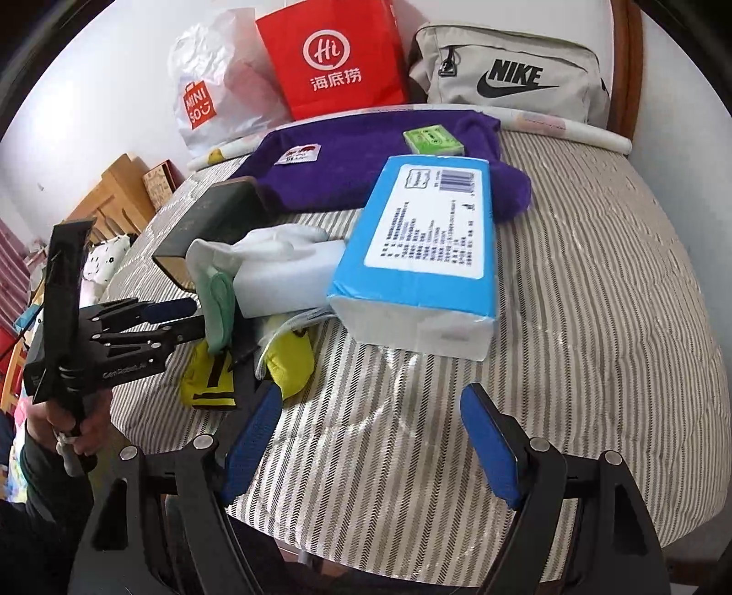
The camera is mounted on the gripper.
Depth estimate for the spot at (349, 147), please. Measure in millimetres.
about 362 mm

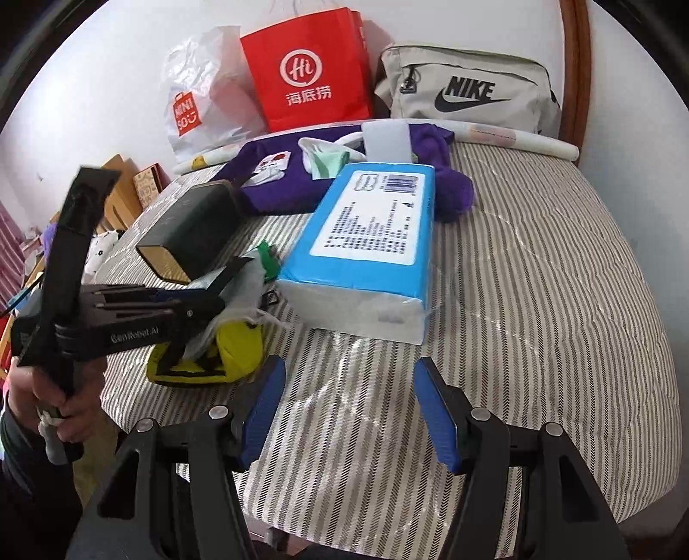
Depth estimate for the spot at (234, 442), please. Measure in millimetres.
about 65 mm

